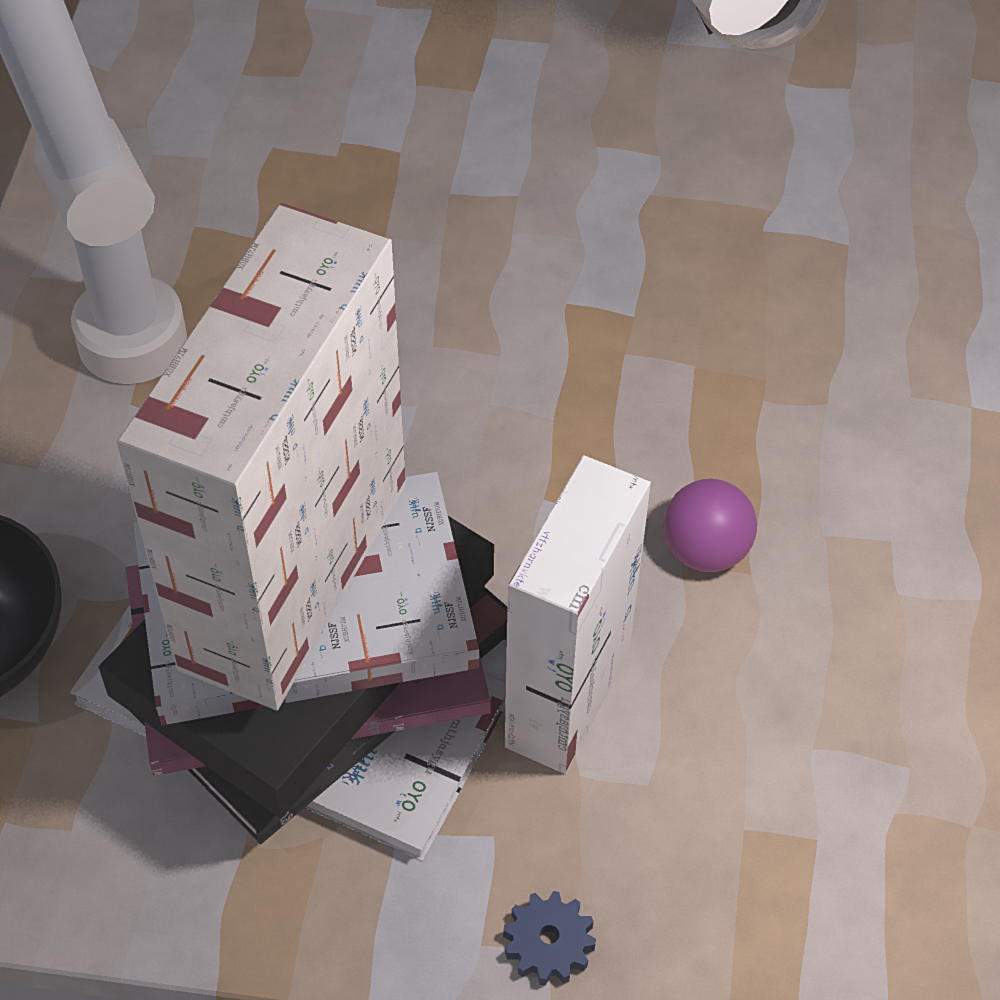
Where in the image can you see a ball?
(710, 525)

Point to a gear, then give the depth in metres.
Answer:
(543, 952), 1.031 metres

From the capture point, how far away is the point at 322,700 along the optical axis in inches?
40.78

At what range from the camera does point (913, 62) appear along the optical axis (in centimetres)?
143.8

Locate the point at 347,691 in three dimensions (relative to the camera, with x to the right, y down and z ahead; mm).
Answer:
(-83, 104, 1039)

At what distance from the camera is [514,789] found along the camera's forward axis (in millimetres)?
1096

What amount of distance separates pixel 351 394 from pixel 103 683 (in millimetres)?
282

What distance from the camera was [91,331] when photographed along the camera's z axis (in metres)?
1.240

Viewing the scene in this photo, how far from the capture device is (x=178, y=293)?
4.280 ft

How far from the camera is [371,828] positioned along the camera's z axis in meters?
1.071

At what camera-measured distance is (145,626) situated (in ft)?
3.482

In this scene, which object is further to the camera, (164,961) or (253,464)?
(164,961)

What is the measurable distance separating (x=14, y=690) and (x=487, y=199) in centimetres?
48.3

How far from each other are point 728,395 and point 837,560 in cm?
14.1

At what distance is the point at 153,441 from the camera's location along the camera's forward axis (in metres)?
0.850

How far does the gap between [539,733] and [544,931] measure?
0.109m

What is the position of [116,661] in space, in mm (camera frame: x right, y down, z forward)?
(-210, 88, 1049)

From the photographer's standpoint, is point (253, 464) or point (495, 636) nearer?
point (253, 464)
